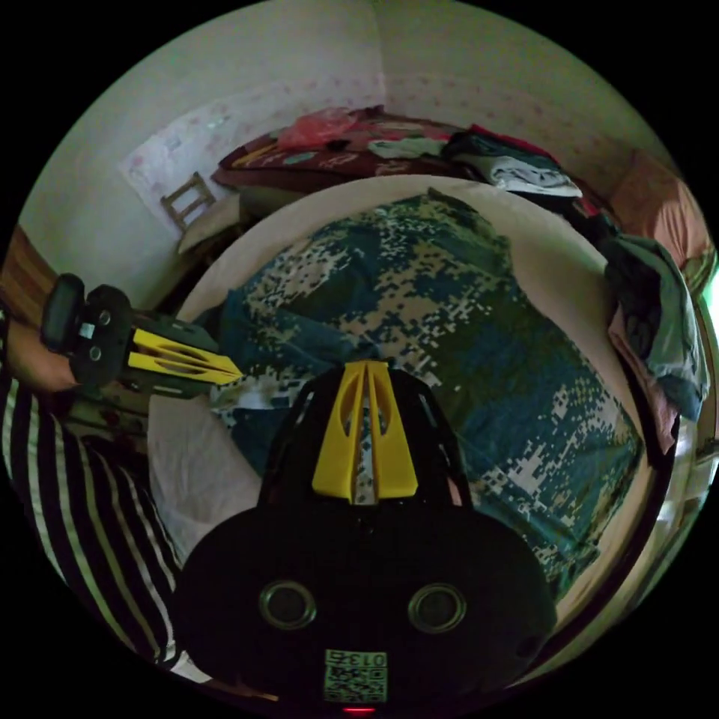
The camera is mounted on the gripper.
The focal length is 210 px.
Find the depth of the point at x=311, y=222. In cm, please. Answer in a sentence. The point at x=311, y=222 appears at a camera distance of 36.0 cm.
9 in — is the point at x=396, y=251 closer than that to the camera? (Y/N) N
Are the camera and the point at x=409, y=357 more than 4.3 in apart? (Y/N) Y
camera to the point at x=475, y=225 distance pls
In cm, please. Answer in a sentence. Measured from the camera, the point at x=475, y=225 is 30.2 cm away.
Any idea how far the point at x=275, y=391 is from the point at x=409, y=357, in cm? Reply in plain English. Straight-line distance, the point at x=275, y=391 to the point at x=409, y=357: 16.3 cm.
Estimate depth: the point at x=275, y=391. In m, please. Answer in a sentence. The range from the camera to the point at x=275, y=391 is 0.232 m.
